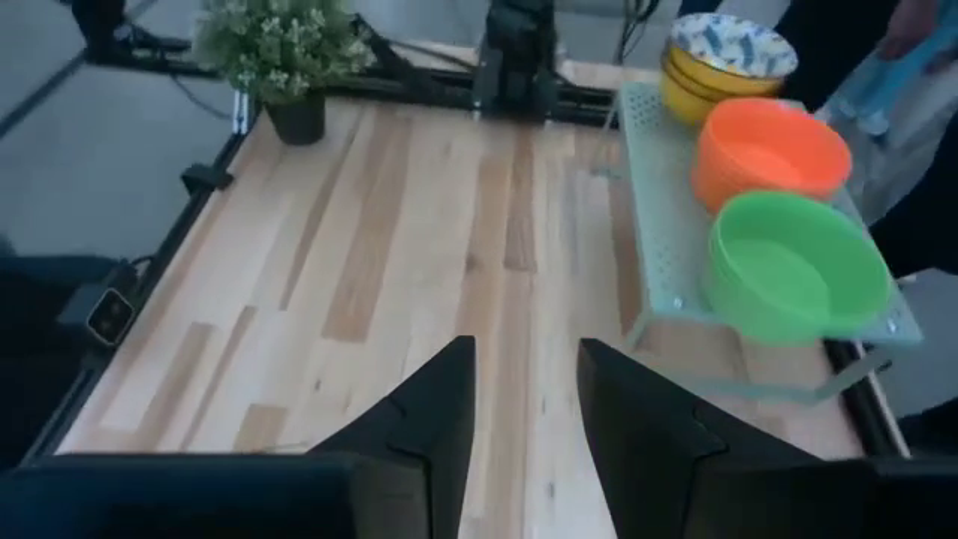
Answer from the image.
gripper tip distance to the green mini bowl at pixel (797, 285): 36.9 centimeters.
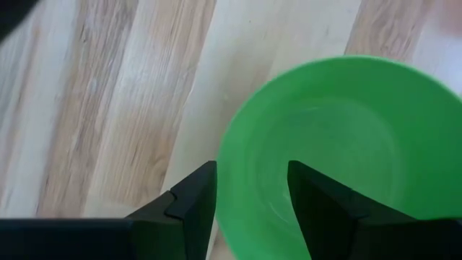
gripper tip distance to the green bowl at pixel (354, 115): 7.7 centimeters.
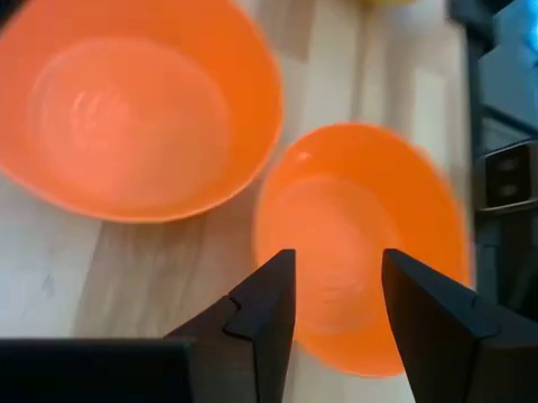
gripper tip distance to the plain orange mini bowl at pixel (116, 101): 14.0 centimeters.
